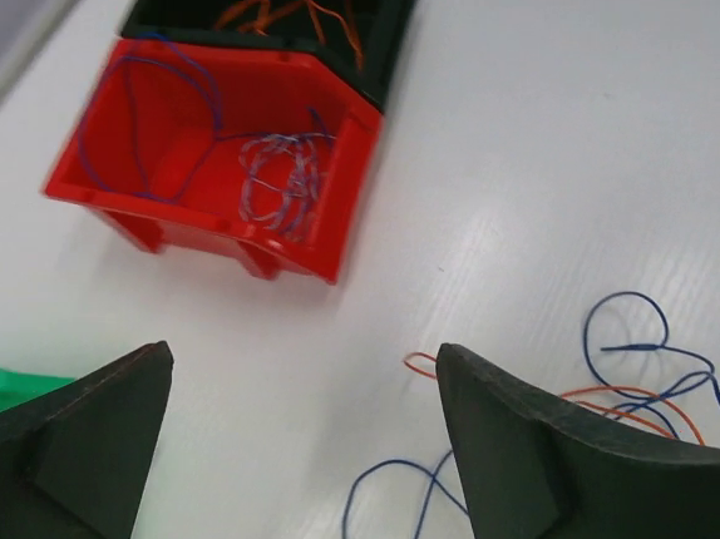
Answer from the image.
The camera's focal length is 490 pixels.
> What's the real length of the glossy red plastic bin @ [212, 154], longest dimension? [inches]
About 7.1 inches.
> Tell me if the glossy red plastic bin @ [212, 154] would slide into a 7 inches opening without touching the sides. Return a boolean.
True
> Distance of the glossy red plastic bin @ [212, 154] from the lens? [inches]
About 14.5 inches.
